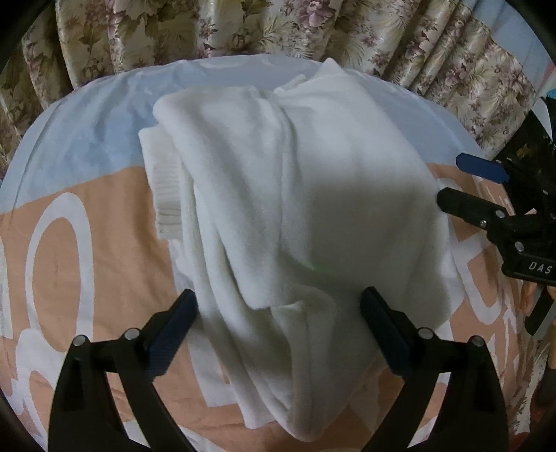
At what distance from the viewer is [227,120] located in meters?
0.116

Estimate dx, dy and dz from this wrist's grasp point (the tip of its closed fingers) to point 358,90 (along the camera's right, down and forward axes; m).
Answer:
(0.075, -0.162, 0.027)

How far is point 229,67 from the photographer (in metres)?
0.234

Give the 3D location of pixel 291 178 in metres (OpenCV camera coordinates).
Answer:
(0.007, -0.026, 0.109)

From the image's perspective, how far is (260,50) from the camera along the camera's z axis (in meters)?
0.445

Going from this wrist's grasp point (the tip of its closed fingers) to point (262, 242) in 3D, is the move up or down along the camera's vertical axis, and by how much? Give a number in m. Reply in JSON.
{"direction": "up", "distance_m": 0.029}

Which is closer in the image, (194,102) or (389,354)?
(389,354)

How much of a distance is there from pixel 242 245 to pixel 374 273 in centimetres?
7.8

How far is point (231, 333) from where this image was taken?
0.303 feet

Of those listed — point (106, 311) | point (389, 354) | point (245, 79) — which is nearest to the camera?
point (389, 354)

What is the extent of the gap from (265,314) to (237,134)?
9.7cm

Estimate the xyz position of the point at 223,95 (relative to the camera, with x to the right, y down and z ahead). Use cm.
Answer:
(-4.0, -9.6, 13.1)

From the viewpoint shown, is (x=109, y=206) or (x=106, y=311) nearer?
(x=106, y=311)

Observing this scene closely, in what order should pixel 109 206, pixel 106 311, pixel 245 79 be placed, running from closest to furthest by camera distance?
pixel 106 311 < pixel 109 206 < pixel 245 79

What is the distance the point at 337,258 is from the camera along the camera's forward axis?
0.108 m

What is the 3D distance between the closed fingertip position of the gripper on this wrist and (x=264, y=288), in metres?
0.047

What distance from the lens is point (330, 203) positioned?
0.113 metres

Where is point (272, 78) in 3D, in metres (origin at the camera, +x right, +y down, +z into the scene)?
(-0.007, -0.200, 0.236)

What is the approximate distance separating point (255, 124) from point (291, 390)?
0.496 ft

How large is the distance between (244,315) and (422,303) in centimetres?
11.9

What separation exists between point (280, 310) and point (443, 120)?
20.42 inches

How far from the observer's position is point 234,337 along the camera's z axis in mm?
91

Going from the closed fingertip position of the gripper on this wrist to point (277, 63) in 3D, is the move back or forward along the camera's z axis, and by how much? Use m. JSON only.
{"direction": "forward", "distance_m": 0.130}

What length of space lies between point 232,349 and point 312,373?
41 millimetres

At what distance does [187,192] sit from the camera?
109mm

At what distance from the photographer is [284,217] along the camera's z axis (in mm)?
101

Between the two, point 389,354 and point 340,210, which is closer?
point 389,354
